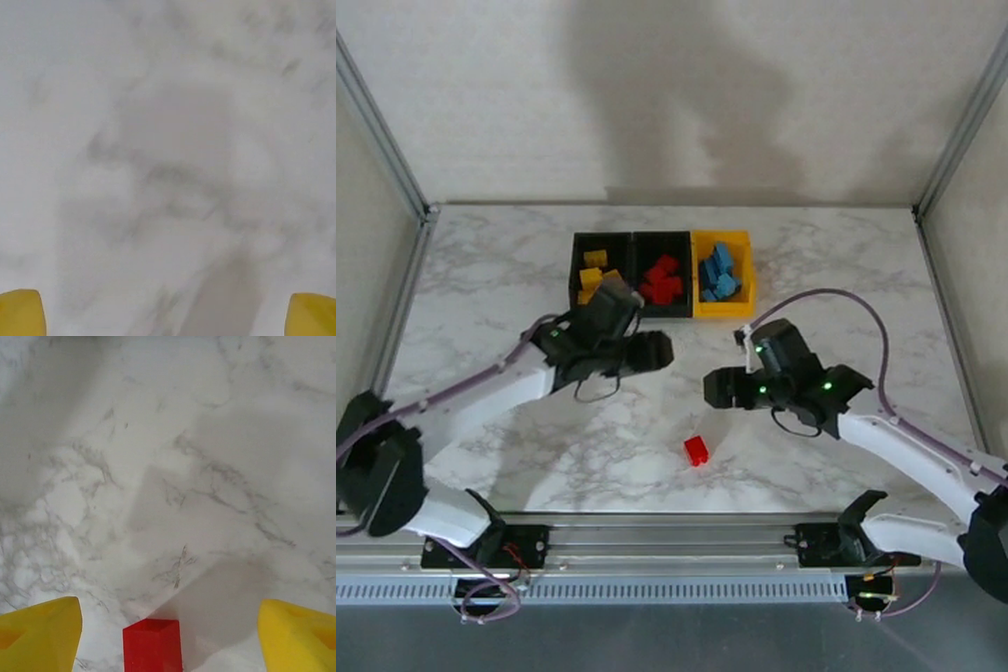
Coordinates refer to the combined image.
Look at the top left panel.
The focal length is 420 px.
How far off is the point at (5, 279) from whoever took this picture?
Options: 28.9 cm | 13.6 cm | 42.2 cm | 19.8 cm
19.8 cm
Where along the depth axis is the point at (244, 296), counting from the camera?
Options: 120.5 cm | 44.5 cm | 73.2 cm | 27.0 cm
27.0 cm
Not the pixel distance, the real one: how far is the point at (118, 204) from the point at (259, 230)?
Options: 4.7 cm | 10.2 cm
10.2 cm
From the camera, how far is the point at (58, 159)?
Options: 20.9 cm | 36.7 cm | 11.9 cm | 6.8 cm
20.9 cm
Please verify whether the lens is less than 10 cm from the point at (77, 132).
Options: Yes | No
No
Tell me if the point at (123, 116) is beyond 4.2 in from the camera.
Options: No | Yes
Yes
